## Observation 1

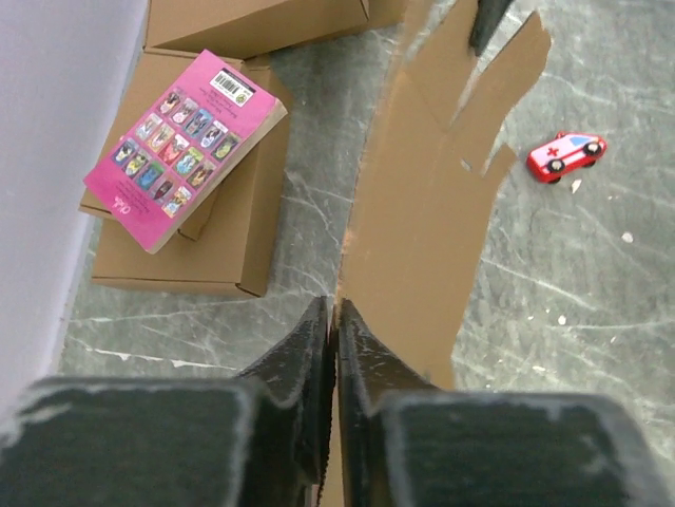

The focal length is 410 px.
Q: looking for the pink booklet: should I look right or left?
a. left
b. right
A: a. left
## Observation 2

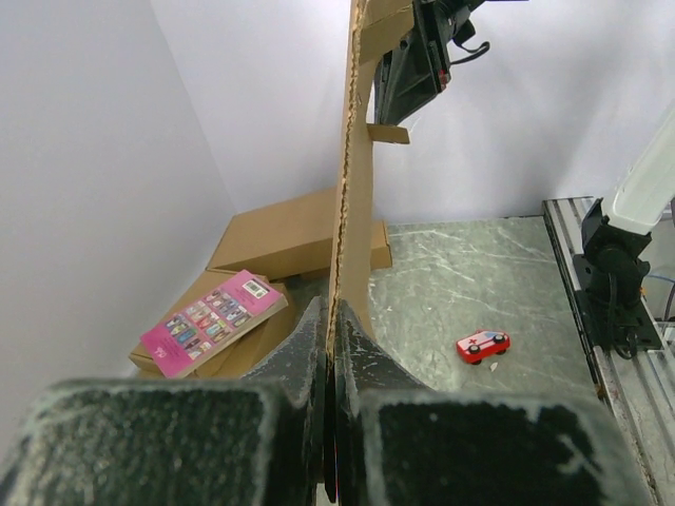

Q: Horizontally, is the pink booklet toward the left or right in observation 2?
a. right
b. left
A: b. left
